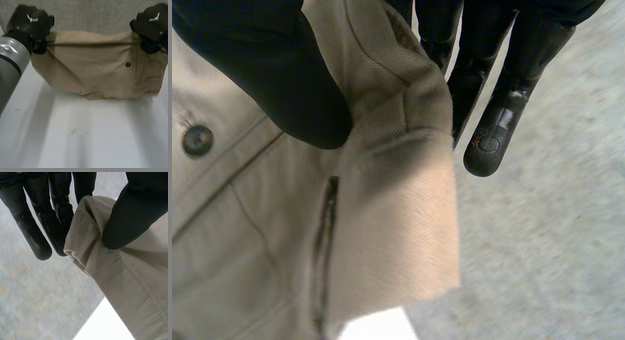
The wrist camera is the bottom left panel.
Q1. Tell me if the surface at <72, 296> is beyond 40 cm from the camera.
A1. Yes.

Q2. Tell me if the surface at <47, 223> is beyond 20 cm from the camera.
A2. No.

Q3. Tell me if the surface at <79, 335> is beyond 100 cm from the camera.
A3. No.

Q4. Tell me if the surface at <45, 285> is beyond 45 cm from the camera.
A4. Yes.

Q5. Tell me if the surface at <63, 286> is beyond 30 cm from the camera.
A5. Yes.

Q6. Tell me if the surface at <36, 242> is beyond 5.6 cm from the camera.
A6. Yes.

